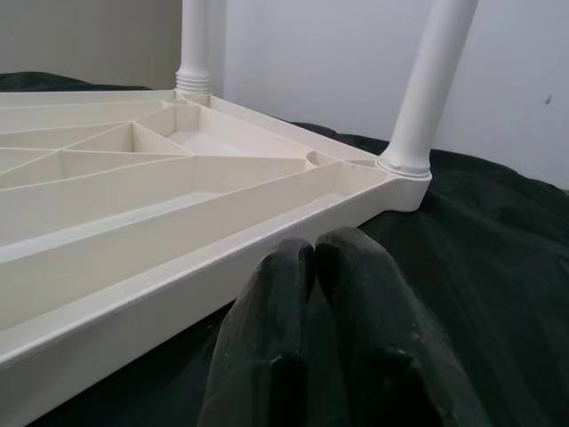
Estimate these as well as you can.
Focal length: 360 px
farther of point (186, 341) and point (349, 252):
point (186, 341)
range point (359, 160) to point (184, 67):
25 cm
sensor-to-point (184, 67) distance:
42 cm
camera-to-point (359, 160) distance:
31 cm
